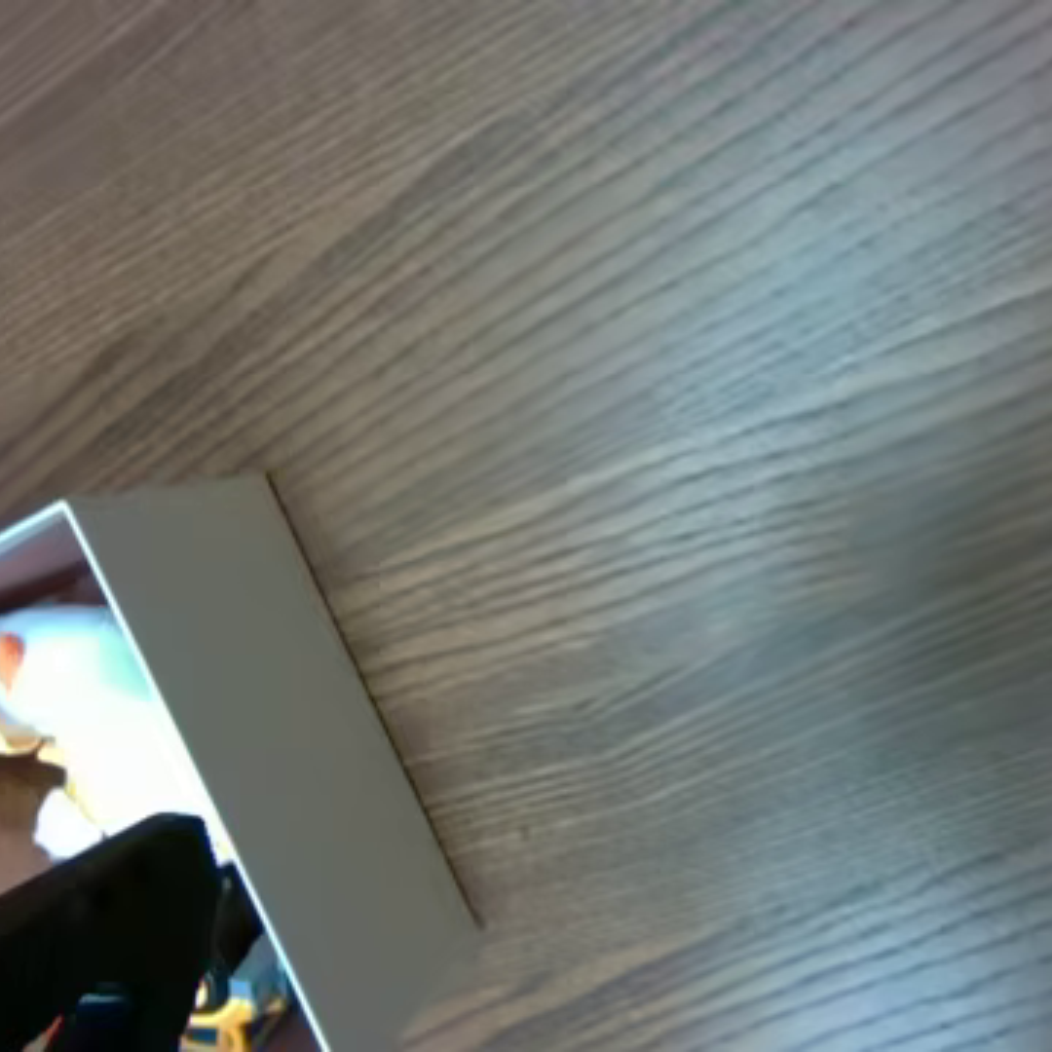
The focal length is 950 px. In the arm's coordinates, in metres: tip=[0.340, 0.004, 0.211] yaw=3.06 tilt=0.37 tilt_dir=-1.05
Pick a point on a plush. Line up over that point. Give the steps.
Plush: at (33, 688)
Where the gripper would land: (802, 544)
Error right in the picture ~ -0.247 m
Error up in the picture ~ -0.048 m
Picture right, in the arm's axes = (cos(yaw), sin(yaw)) = (cos(3.06), sin(3.06)) = (-0.997, 0.082)
Picture up, in the arm's axes = (-sin(yaw), cos(yaw)) = (-0.082, -0.997)
Move = error right * picture right + error up * picture up = -0.247 * (-0.997, 0.082) + (-0.048) * (-0.082, -0.997) = (0.250, 0.028) m
Target = tip + move = (0.340, 0.004) + (0.250, 0.028) = (0.590, 0.032) m
Length of the move = sqrt(0.250**2 + 0.028**2) = 0.252 m
Lined up already (within 0.02 m)? 0.252 >= 0.02, so no
